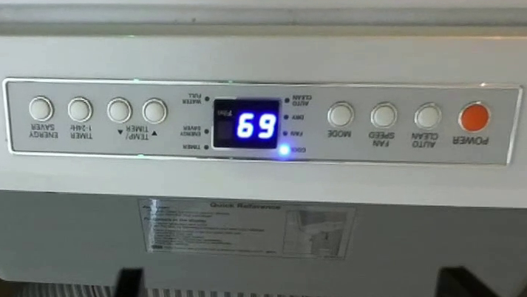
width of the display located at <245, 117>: 4.1 centimetres
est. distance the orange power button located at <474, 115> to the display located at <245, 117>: 13.6 centimetres
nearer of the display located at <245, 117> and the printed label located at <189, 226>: the display
